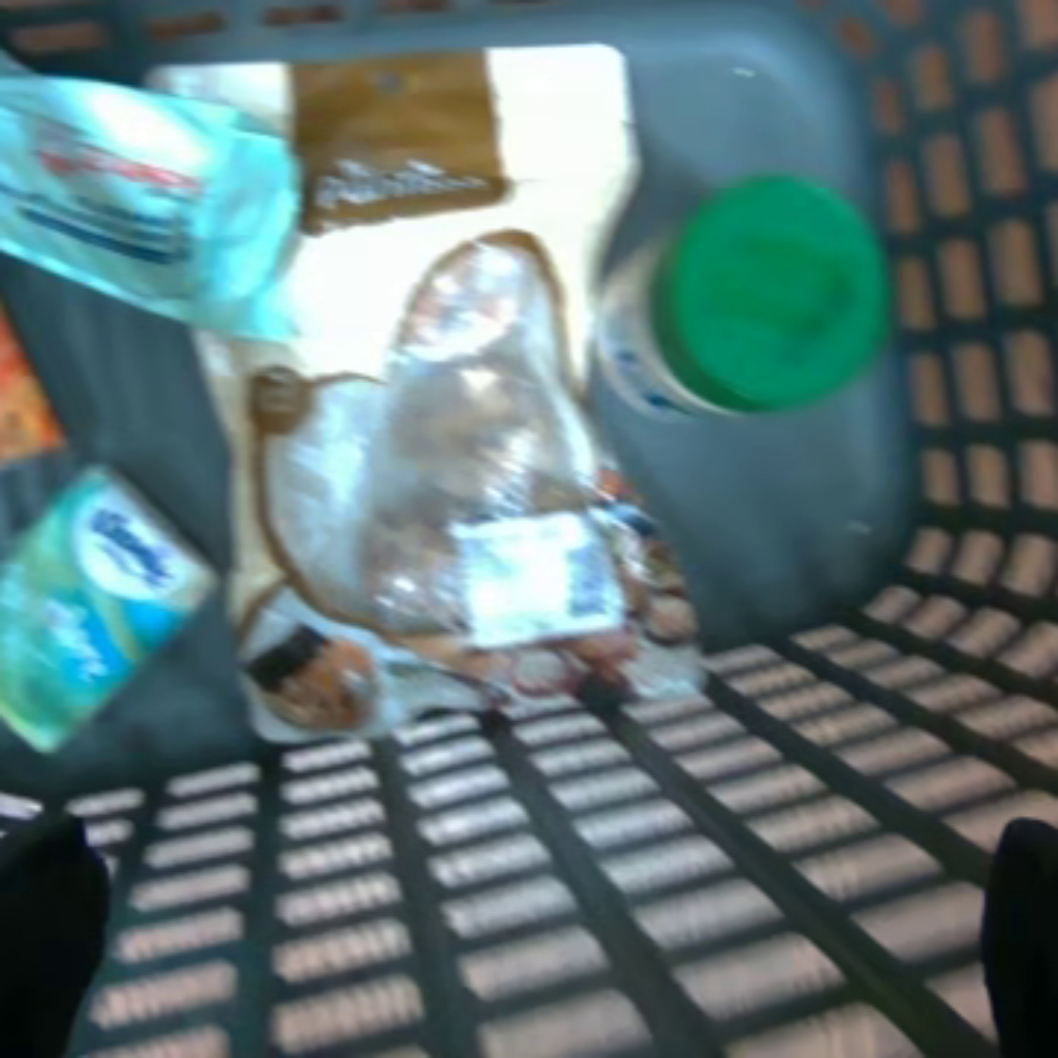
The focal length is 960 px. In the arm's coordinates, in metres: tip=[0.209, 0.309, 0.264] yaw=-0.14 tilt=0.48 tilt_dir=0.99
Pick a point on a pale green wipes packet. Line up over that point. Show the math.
Pale green wipes packet: pixel (116, 180)
Where the gripper would land: (360, 615)
Offset right in the picture ≈ -0.075 m
Offset up in the picture ≈ 0.133 m
Picture right, in the arm's axes = (cos(yaw), sin(yaw)) = (cos(-0.14), sin(-0.14)) = (0.990, -0.140)
Picture up, in the arm's axes = (-sin(yaw), cos(yaw)) = (0.140, 0.990)
Move = offset right · picture right + offset up · picture up = -0.075 · (0.990, -0.140) + 0.133 · (0.140, 0.990) = (-0.056, 0.142) m
Goal = tip + move = (0.209, 0.309) + (-0.056, 0.142) = (0.153, 0.451) m
Distance to move = √((-0.056)² + 0.142²) = 0.153 m
Lined up already (within 0.02 m)? 0.153 ≥ 0.02, so no
